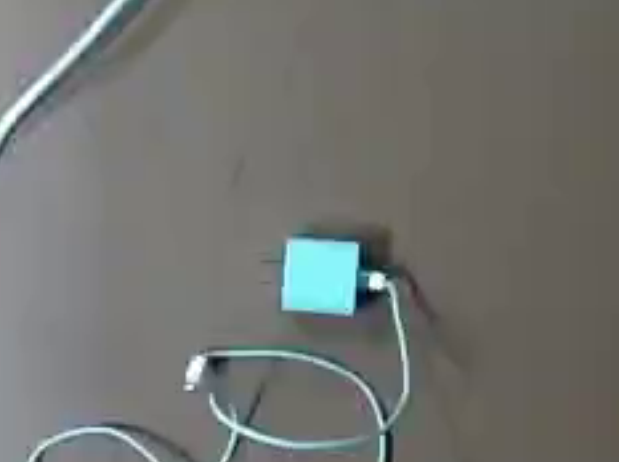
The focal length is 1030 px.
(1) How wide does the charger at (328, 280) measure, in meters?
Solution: About 0.049 m across.
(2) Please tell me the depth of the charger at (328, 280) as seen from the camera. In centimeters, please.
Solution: 59.1 cm from the camera.
